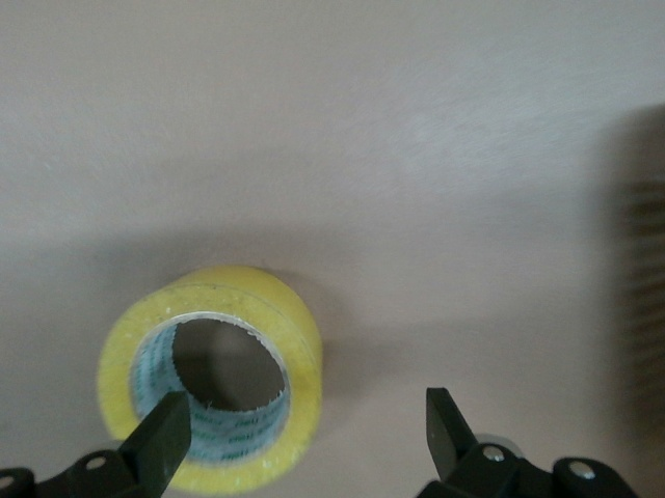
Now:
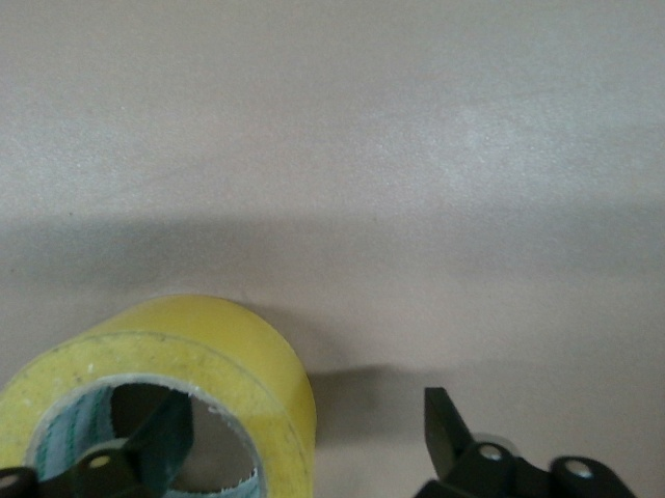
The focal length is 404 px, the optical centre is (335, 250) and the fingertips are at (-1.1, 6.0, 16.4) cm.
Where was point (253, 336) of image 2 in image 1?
[272, 287]
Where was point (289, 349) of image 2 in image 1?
[298, 298]
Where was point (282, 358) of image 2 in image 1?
[293, 300]
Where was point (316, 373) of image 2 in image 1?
[320, 315]
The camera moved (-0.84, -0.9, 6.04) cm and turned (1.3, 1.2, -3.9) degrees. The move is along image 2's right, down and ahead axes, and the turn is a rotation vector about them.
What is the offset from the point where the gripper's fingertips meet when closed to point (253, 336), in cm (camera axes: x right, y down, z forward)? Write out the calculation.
In image 1: (272, 287)
Lens distortion: small
Corrected for the turn = (272, 287) rotated by (-1.3, -1.2, 3.9) degrees = (260, 292)
Shift in y = 292 − 336 = -44 px
Pixels from centre = 292 − 250 = 42 px
Depth = (focal length × move down − pixels from centre × move ahead) ÷ shift = (404 × (-0.9) − 42 × 6.04) ÷ (-44) = (-363.6 − 253.68) ÷ (-44) = -617.28 ÷ (-44) = 14.0 cm
Right of the camera = (x − centre x) × depth ÷ focal length = (253 − 335) × 14.0 ÷ 404 = -2.8 cm
Down from the camera = (y − centre y) × depth ÷ focal length = (336 − 250) × 14.0 ÷ 404 = 3.0 cm
From the fingertips = (right, down, depth) − fingertips = (-2.8, 3.0, 14.0) − (-1.1, 6.0, 16.4) = (-1.7, -3.0, -2.4) cm
Between the fingers? no
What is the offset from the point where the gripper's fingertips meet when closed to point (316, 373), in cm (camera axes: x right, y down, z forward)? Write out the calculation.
In image 1: (320, 315)
Lens distortion: small
Corrected for the turn = (320, 315) rotated by (-1.3, -1.2, 3.9) degrees = (307, 323)
Shift in y = 323 − 373 = -50 px
Pixels from centre = 323 − 250 = 73 px
Depth = (focal length × move down − pixels from centre × move ahead) ÷ shift = (404 × (-0.9) − 73 × 6.04) ÷ (-50) = (-363.6 − 440.92) ÷ (-50) = -804.52 ÷ (-50) = 16.1 cm
Right of the camera = (x − centre x) × depth ÷ focal length = (316 − 335) × 16.1 ÷ 404 = -0.8 cm
Down from the camera = (y − centre y) × depth ÷ focal length = (373 − 250) × 16.1 ÷ 404 = 4.9 cm
From the fingertips = (right, down, depth) − fingertips = (-0.8, 4.9, 16.1) − (-1.1, 6.0, 16.4) = (0.3, -1.1, -0.3) cm
Between the fingers? maybe
